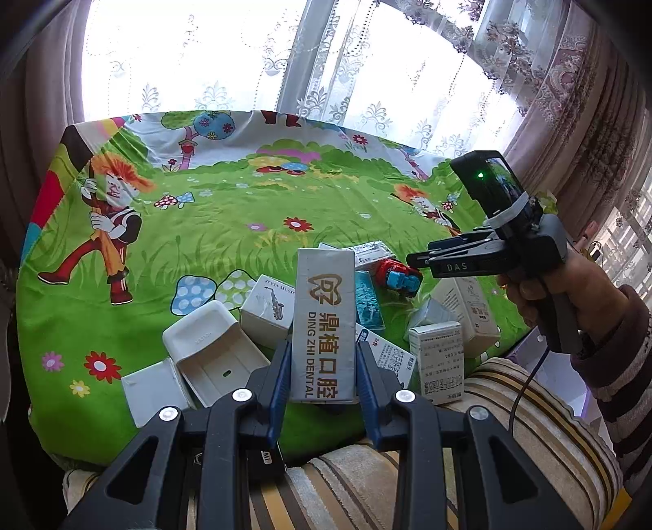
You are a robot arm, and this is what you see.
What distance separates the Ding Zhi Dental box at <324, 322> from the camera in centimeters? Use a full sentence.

The range from the camera to the Ding Zhi Dental box at <324, 322> is 11.7 cm.

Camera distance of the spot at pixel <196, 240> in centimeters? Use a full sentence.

The depth of the spot at pixel <196, 240> is 27.1 cm.

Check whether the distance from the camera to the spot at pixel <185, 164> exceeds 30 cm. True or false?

True

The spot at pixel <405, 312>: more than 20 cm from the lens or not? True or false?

True

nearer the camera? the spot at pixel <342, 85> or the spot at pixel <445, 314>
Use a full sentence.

Looking at the spot at pixel <342, 85> and the spot at pixel <445, 314>, what sits nearer the lens is the spot at pixel <445, 314>.

